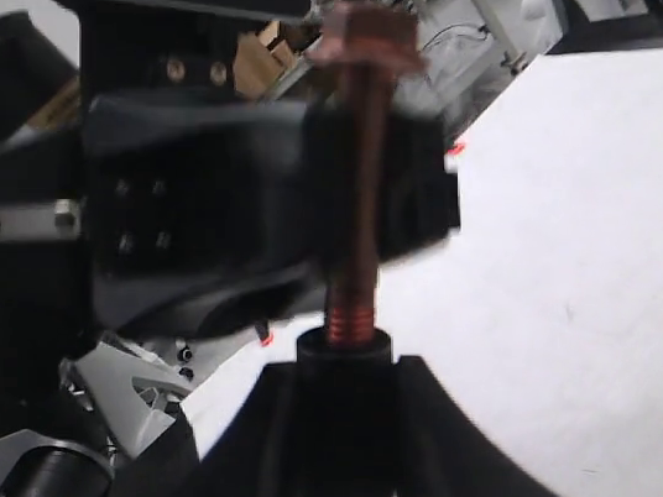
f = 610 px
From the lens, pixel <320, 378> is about 105 mm away.
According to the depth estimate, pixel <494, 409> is 415 mm from the camera.
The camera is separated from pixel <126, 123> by 130 mm.
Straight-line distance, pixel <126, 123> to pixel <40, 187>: 34 mm.
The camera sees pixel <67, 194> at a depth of 151 mm.
